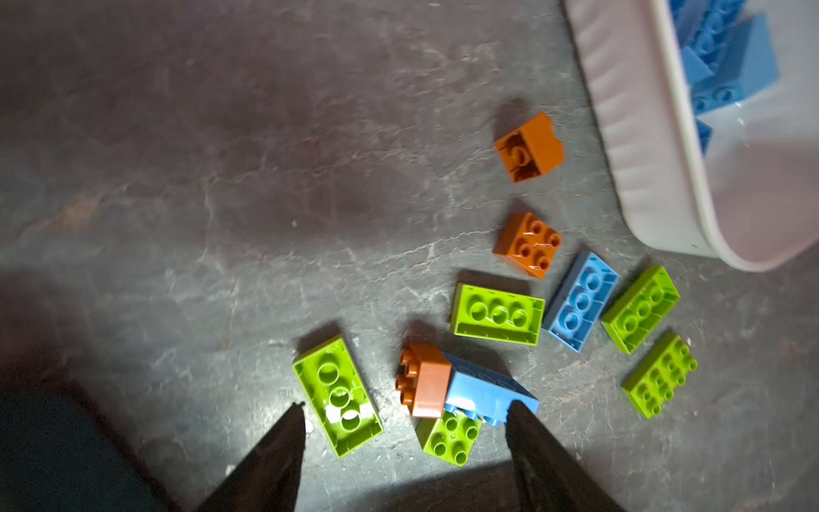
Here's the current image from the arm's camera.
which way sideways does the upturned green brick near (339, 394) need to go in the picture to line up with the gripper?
right
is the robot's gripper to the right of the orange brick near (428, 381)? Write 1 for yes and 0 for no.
0
